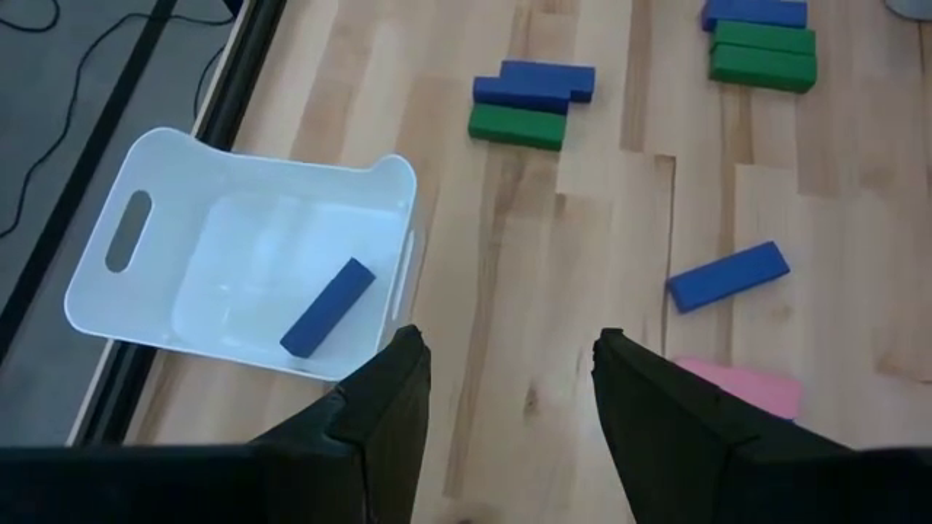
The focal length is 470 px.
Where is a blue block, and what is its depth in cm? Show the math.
Position in the image: (755, 267)
Edge pixels: (673, 297), (781, 255)
Apparent size = sqrt((781 - 673)^2 + (297 - 255)^2) = 116 px
Real size: about 7.9 cm
Distance = focal length * real size / apparent size = 470 * 7.9 / 116 = 32.0 cm
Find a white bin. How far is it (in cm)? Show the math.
Position in the image: (259, 223)
Edge pixels: (227, 359), (266, 159)
Apparent size = sqrt((266 - 227)^2 + (359 - 159)^2) = 204 px
Real size: about 14.5 cm
Distance = focal length * real size / apparent size = 470 * 14.5 / 204 = 33.4 cm
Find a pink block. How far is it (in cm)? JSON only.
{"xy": [772, 392], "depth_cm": 29.1}
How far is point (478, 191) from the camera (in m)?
0.364
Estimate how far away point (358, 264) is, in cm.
32.9
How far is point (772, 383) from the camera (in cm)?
29.3
